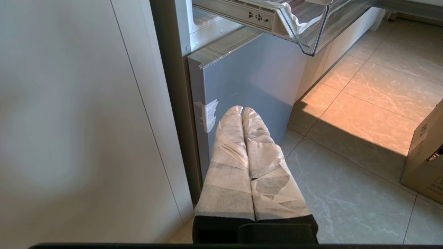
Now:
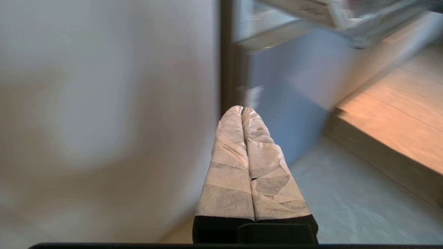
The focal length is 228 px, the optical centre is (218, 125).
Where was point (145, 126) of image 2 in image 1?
[90, 162]
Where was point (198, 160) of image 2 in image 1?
[163, 182]
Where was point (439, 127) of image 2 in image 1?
[389, 108]
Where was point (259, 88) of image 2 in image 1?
[215, 102]
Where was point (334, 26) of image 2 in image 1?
[281, 33]
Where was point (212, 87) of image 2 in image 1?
[165, 106]
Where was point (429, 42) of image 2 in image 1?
[370, 29]
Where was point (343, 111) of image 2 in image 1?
[306, 104]
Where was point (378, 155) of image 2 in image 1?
[342, 143]
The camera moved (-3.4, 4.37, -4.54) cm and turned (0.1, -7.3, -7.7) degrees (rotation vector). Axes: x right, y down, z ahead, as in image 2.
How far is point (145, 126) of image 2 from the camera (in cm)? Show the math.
Match in image 1: (90, 162)
Lens distortion: small
Corrected for the turn = (90, 162) rotated by (-0.1, 7.3, 7.7) degrees = (122, 146)
Disparity in x = 122 - 145 = -23 px
Pixels from centre = 122 - 218 = -96 px
Depth = (focal length · move right - pixels from centre · move ahead) / disparity = (228 · (-3.4) - (-96) · (-4.54)) / (-23) = (-775.2 - 435.84) / (-23) = -1211.04 / (-23) = 52.7 cm
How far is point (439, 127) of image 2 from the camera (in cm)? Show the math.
Match in image 1: (389, 108)
Lens distortion: small
Corrected for the turn = (389, 108) rotated by (-0.1, 7.3, 7.7) degrees = (440, 134)
Disparity in y = 134 - 127 = 7 px, too small to triangulate
Depth by eye ≈ 140.2 cm
